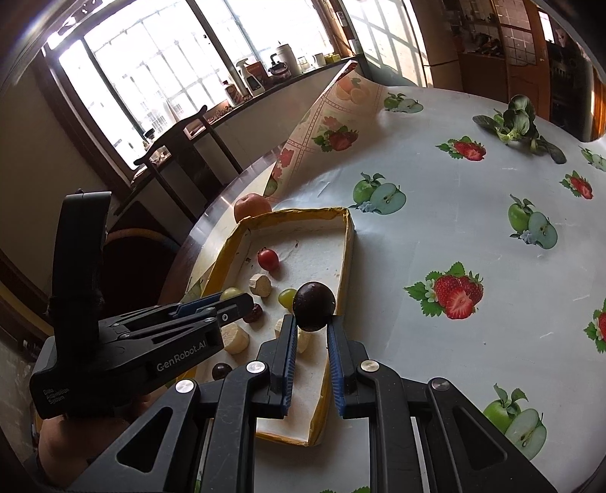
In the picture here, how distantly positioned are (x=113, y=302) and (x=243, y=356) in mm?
1361

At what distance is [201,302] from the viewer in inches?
7.36

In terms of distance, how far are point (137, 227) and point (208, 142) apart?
597 millimetres

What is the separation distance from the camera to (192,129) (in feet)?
3.637

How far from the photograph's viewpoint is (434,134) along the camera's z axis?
1.154 ft

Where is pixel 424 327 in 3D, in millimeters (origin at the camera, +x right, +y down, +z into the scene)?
(128, 84, 214)

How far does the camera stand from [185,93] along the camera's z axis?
1.067 metres

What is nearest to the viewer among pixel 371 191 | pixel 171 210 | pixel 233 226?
pixel 371 191

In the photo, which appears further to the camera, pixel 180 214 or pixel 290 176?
pixel 180 214

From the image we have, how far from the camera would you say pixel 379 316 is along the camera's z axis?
24.4 cm

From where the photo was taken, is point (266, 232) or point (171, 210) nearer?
point (266, 232)

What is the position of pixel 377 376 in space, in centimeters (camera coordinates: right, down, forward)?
(2.6, 4.5, 7.0)

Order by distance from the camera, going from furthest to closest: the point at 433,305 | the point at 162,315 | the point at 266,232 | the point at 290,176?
the point at 290,176 → the point at 266,232 → the point at 433,305 → the point at 162,315

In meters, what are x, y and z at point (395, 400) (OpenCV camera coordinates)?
(0.029, 0.048, 0.057)

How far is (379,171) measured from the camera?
1.218 ft

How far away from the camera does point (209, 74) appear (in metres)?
1.086

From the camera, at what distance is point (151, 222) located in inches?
43.10

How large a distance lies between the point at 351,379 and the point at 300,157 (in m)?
0.454

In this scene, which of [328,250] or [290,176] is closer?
[328,250]

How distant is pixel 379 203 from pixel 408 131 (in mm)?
179

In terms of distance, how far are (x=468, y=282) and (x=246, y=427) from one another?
269mm

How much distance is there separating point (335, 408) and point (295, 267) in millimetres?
197

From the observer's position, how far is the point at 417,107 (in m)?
0.402
